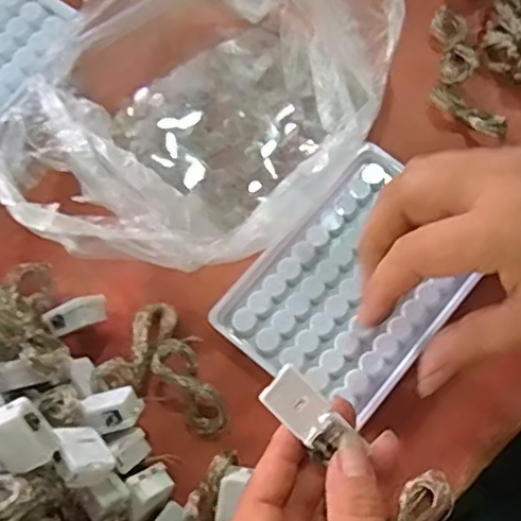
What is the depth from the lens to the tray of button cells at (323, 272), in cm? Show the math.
Opposite edges: (401, 163), (232, 343)
Actual span parallel to the image plane ≈ 12.7 cm
Span in pixels = sqrt((401 - 232)^2 + (343 - 163)^2) = 247 px
Focal length ≈ 690 px
Distance from the camera = focal length * actual span / span in pixels = 690 * 12.7 / 247 = 35.5 cm
